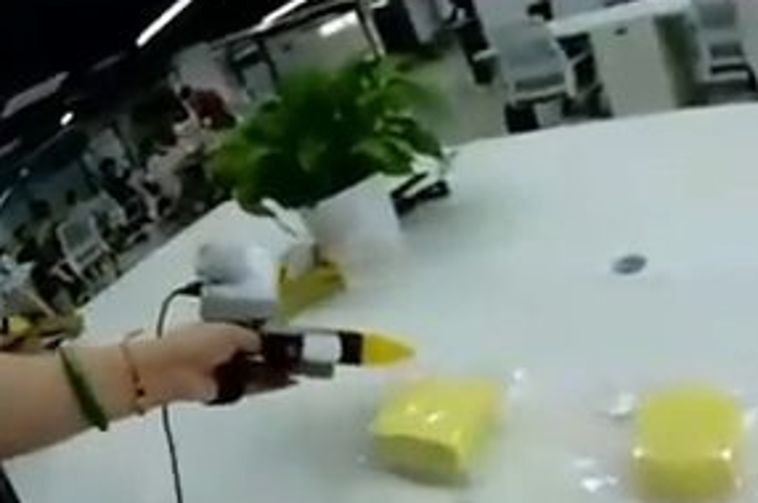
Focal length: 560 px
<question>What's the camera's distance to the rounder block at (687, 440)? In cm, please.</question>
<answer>32.7 centimeters</answer>
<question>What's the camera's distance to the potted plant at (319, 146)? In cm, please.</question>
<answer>71.8 centimeters</answer>
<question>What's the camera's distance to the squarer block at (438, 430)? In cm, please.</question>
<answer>42.7 centimeters</answer>
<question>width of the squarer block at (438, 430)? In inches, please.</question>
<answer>3.9 inches</answer>
